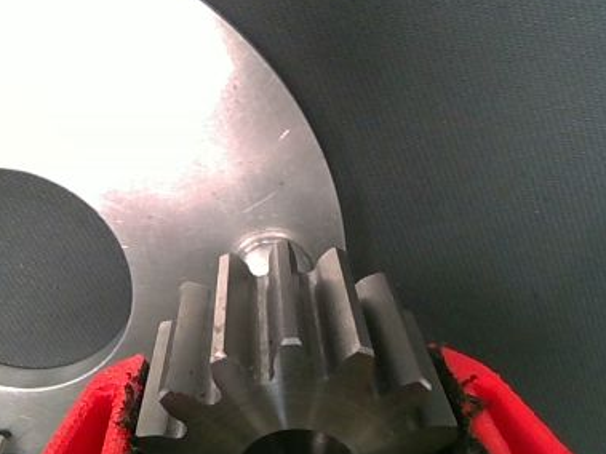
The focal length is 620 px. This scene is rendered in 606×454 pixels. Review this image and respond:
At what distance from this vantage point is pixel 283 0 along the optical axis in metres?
0.11

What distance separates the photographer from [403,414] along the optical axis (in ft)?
0.26

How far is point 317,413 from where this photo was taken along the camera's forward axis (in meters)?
0.08

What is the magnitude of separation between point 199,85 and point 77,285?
5.1 centimetres

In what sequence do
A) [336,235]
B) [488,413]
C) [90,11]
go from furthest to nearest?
1. [336,235]
2. [90,11]
3. [488,413]

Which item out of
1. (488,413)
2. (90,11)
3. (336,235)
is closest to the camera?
(488,413)

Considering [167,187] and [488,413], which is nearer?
[488,413]

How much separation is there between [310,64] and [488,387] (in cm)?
6.6

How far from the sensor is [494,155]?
127 millimetres

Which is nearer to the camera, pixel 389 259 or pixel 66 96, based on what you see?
pixel 66 96

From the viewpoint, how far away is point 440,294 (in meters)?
0.14

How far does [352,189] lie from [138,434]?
0.224 feet

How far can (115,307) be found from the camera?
5.14 inches

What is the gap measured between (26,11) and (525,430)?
0.327 ft

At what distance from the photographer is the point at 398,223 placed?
0.428ft

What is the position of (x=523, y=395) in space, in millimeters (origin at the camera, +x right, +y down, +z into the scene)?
(51, 39, 150)

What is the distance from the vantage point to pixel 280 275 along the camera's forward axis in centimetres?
8.8

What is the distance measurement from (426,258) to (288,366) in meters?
0.07

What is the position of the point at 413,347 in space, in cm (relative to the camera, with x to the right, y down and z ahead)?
(1.4, 1.6, 8.1)

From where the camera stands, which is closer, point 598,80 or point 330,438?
point 330,438

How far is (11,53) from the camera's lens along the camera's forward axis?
104 millimetres

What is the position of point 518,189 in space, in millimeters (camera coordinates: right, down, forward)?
(43, -8, 130)

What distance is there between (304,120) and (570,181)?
5.7 cm
